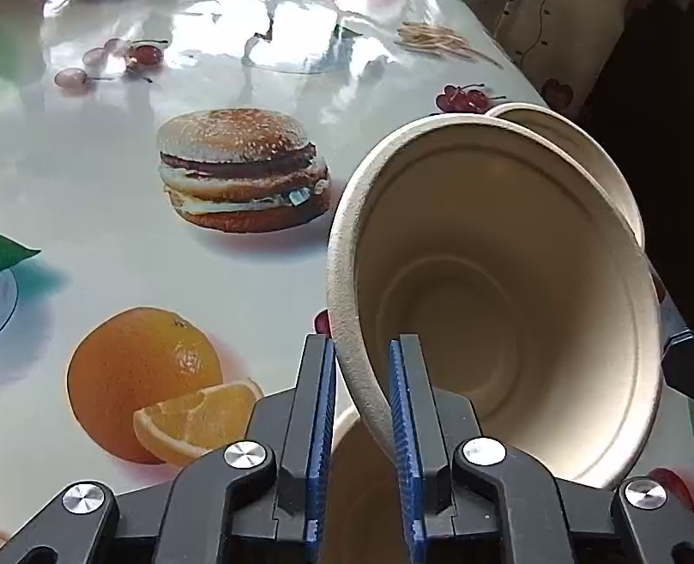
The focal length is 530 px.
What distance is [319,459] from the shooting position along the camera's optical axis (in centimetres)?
8.5

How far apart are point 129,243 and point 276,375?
89 mm

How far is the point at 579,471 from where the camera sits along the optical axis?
0.153 m

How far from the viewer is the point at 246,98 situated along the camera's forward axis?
297mm

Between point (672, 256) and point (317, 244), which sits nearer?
point (317, 244)

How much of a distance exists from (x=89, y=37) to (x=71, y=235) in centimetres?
14.2

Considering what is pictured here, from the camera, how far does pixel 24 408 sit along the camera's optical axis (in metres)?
0.174

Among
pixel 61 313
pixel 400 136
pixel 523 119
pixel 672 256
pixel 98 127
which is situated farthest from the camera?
pixel 672 256

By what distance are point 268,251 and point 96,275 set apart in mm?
84

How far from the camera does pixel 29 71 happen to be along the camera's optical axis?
241 mm

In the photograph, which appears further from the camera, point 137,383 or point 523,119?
point 523,119

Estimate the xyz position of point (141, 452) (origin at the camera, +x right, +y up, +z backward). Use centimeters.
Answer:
(-7.9, -6.8, -18.7)

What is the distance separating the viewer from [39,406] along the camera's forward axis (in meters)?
0.177

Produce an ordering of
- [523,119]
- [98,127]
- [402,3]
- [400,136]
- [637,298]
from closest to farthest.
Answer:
[400,136]
[637,298]
[98,127]
[523,119]
[402,3]

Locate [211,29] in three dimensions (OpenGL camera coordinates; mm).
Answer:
(-92, 166, -314)

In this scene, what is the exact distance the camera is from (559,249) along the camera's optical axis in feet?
0.630

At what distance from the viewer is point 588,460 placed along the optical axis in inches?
6.12

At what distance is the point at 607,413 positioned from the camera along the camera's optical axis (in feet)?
0.542

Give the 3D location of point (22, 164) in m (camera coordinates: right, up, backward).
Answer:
(-0.158, 0.052, -0.217)

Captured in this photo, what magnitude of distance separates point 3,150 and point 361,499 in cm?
23.2

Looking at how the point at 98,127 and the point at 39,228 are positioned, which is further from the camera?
the point at 98,127

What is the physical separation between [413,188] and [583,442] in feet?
0.345

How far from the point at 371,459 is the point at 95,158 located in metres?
0.190
